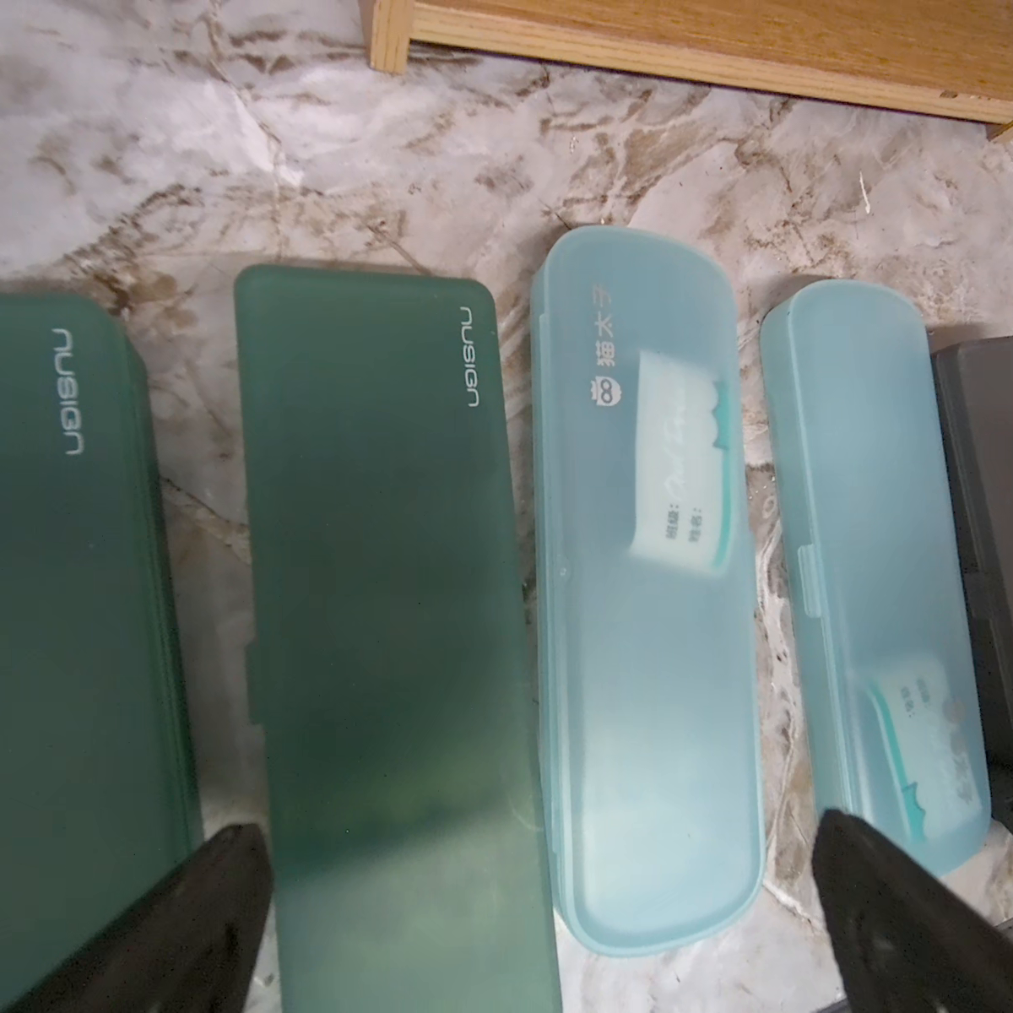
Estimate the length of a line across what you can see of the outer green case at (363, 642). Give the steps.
Real size ≈ 6.8 cm
Edge pixels: (250, 652), (525, 629)
Apparent size = √((525 - 250)² + (652 - 629)²) = 276 px
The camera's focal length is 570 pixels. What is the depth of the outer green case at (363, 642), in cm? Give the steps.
Distance = focal length · real size / apparent size = 570 · 6.8 / 276 = 14.0 cm
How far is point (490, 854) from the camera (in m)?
0.15
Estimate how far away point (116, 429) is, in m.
0.13
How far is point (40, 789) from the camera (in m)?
0.12
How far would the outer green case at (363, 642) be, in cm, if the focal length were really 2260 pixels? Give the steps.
Distance = focal length · real size / apparent size = 2260 · 6.8 / 276 = 55.7 cm
